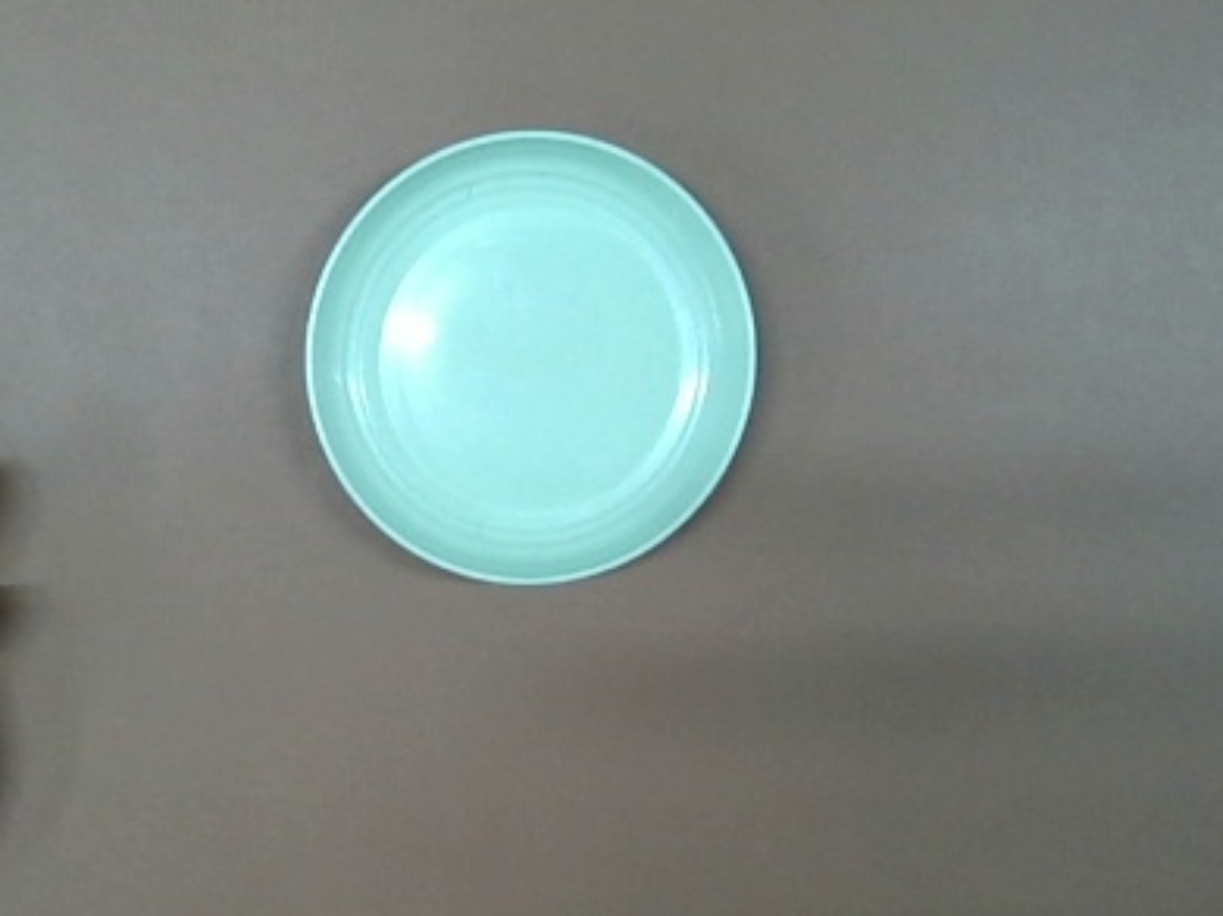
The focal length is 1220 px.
Query: What's the mint-green plate at [536, 317]'s width, in millimeters? A rough figure will do.
Result: Roughly 198 mm
Query: Distance of the mint-green plate at [536, 317] from the lens, in millimeters? A rough figure will do.
Result: Roughly 551 mm
